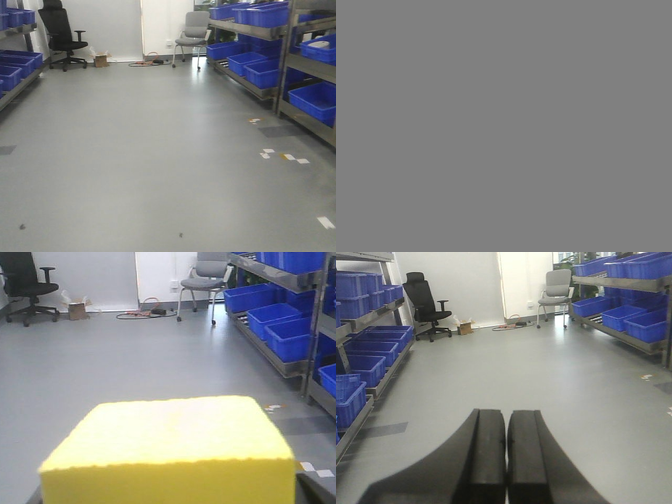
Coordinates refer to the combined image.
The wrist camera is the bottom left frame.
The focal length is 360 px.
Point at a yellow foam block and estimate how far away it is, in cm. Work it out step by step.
Location: (171, 486)
Opposite edges: (41, 492), (295, 492)
Apparent size = 295 - 41 = 254 px
Actual size ≈ 5.4 cm
Distance from the camera = focal length × actual size / apparent size = 360 × 5.4 / 254 = 7.7 cm
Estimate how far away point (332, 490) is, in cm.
150.2
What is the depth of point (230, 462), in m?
0.074
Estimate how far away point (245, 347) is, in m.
3.235
